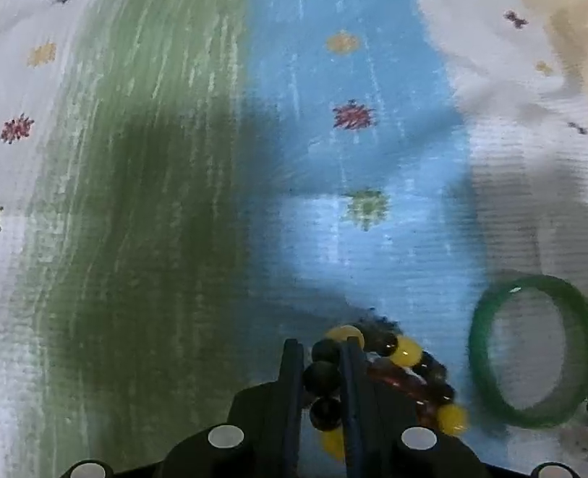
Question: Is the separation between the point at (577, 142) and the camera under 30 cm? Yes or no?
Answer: Yes.

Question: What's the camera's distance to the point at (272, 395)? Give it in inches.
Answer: The depth is 3.7 in.

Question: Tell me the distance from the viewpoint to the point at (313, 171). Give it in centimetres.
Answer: The depth is 21.0 cm.

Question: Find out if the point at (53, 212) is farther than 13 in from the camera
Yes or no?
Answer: No.

